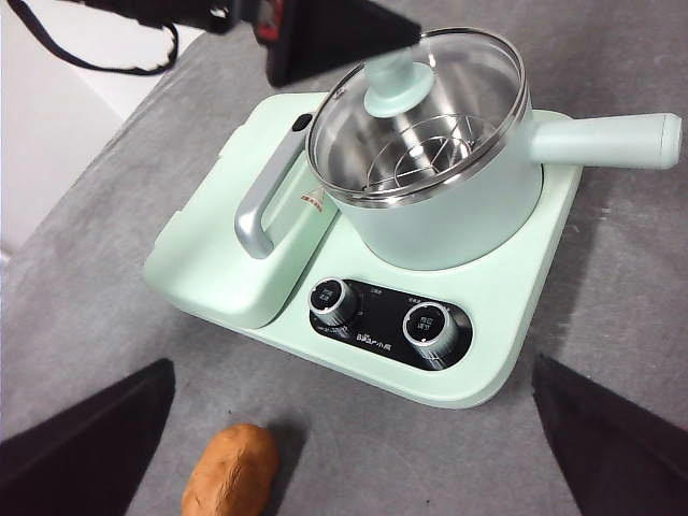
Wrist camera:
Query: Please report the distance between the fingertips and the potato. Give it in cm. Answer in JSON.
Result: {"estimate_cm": 27.3}
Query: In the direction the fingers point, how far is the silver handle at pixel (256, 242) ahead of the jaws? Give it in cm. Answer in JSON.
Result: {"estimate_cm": 26.2}
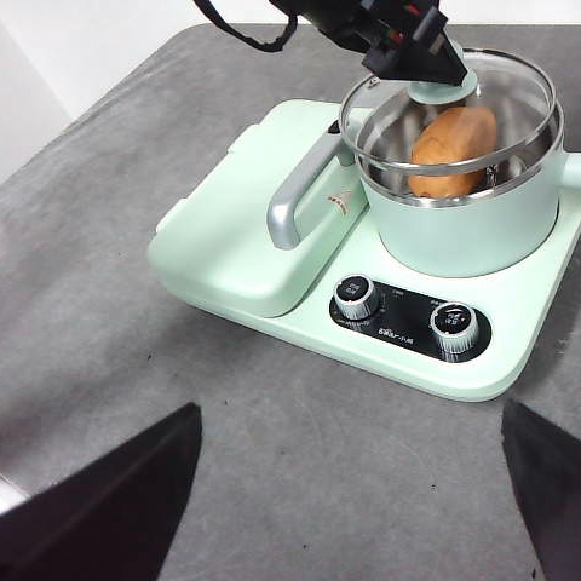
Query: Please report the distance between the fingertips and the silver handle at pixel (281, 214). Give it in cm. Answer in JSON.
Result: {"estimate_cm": 33.4}
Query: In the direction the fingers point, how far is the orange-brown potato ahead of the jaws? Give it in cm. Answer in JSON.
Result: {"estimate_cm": 32.0}
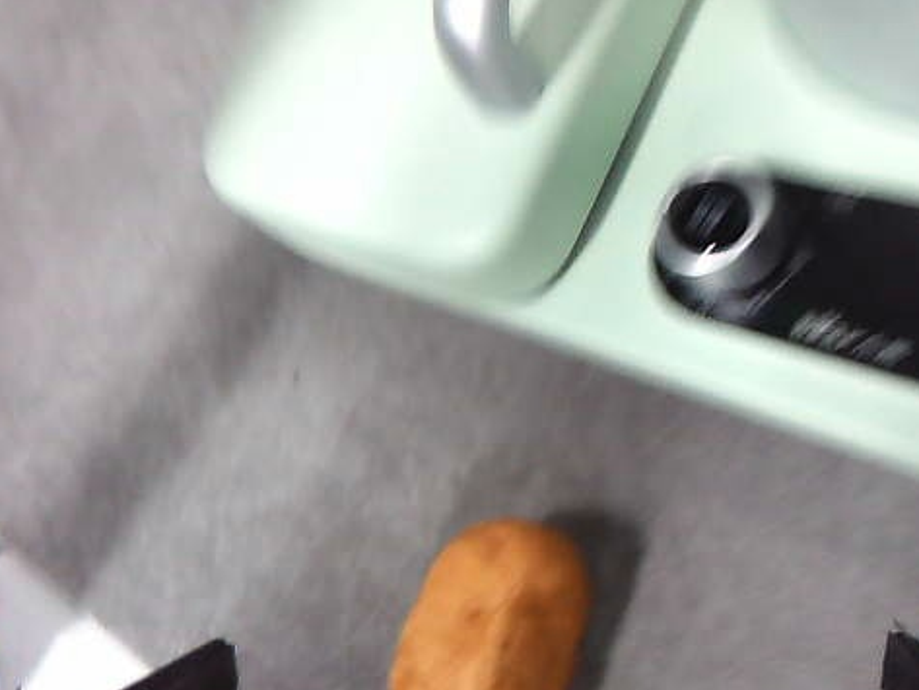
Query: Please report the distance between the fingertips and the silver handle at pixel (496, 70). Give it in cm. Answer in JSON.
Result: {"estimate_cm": 18.9}
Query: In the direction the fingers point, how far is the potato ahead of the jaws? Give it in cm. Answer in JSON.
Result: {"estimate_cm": 13.0}
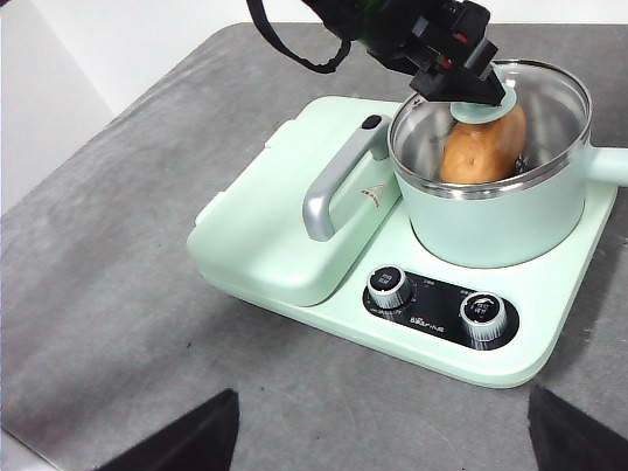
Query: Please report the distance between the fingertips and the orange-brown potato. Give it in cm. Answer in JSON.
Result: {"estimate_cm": 32.1}
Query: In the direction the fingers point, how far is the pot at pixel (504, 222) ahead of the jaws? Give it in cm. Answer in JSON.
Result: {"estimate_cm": 27.4}
